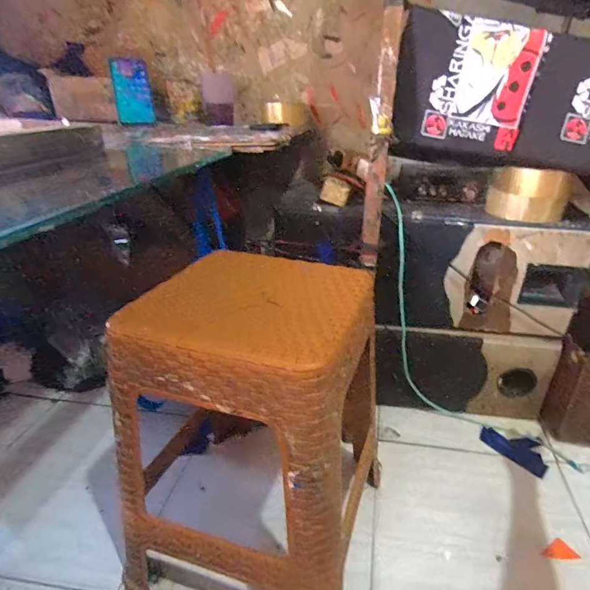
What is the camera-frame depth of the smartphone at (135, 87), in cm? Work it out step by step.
Edges: (126, 57), (138, 125)
Real size across the line of sight ~ 15.2 cm
Apparent size = sqrt((138 - 126)**2 + (125 - 57)**2) = 69 px
Focal length ~ 410 px
Depth = focal length * real size / apparent size = 410 * 15.2 / 69 = 90.3 cm
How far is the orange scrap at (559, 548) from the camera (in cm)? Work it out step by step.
Edges: (543, 555), (579, 555)
Real size across the line of sight ~ 6.6 cm
Apparent size = 579 - 543 = 36 px
Depth = focal length * real size / apparent size = 410 * 6.6 / 36 = 75.2 cm
